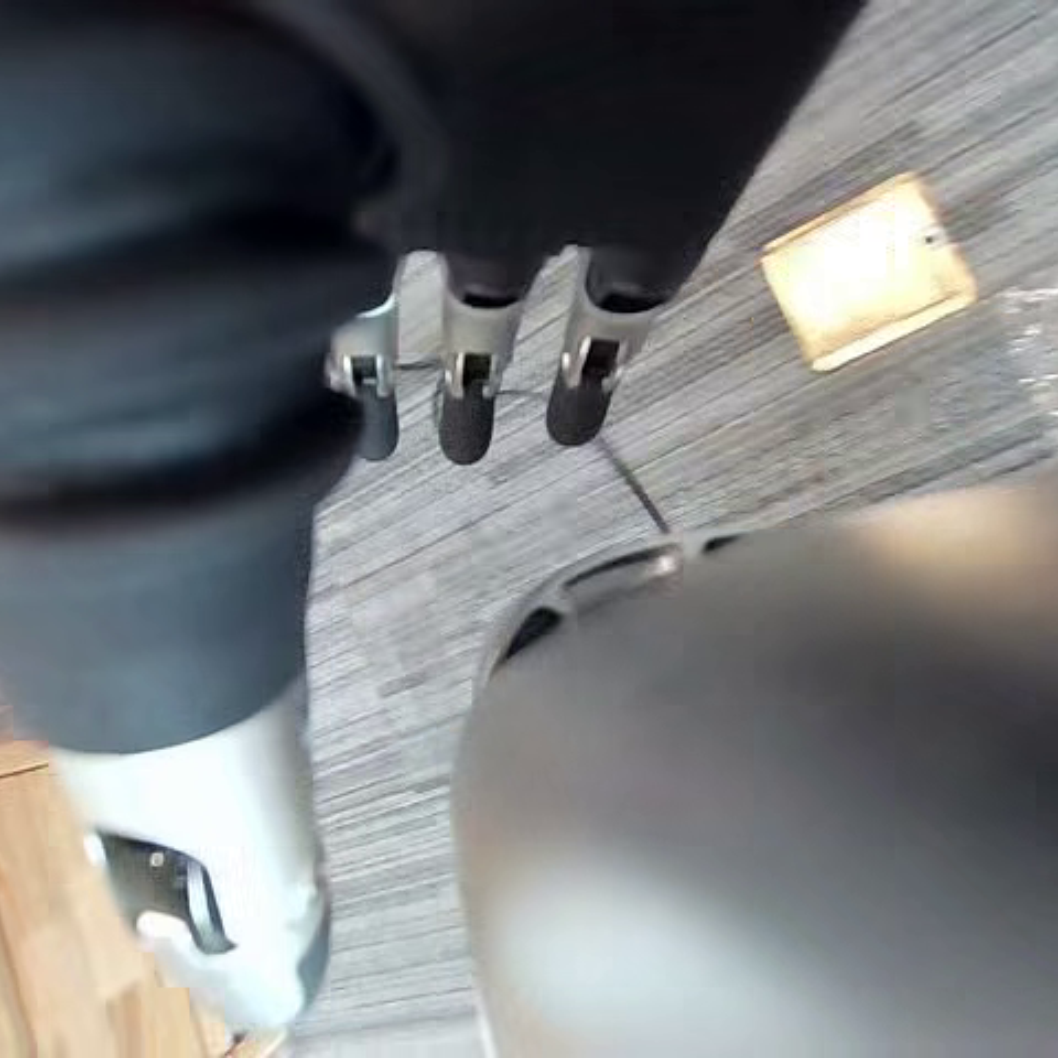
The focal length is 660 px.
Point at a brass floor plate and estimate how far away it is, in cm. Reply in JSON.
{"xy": [871, 274], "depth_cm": 53.3}
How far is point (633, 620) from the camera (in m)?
0.125
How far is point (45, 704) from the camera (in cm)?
5.5
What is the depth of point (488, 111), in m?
0.052
